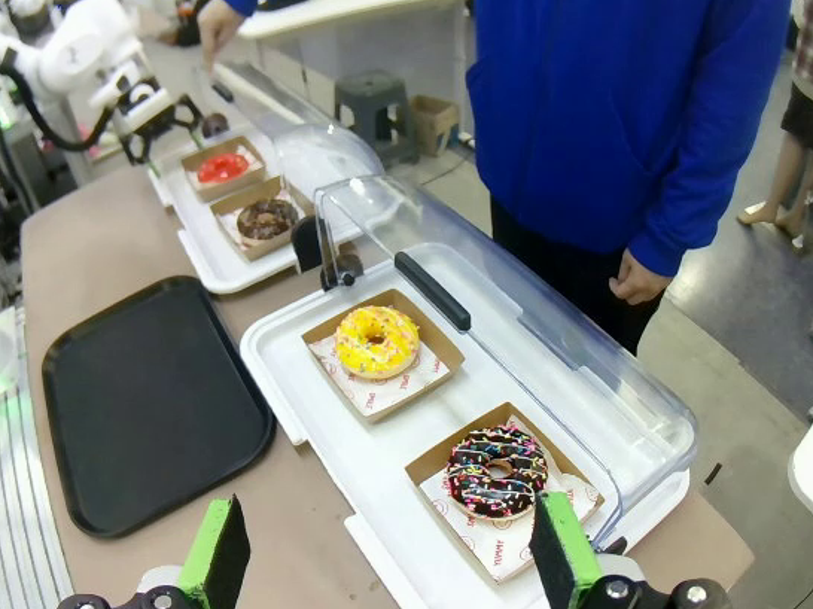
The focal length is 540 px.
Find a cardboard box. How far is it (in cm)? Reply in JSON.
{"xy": [434, 340], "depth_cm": 60.5}
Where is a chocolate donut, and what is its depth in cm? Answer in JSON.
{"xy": [507, 448], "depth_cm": 48.9}
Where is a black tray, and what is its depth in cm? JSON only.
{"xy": [160, 414], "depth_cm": 57.5}
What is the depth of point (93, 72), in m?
0.662
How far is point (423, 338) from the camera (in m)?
0.616
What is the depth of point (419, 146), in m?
2.741
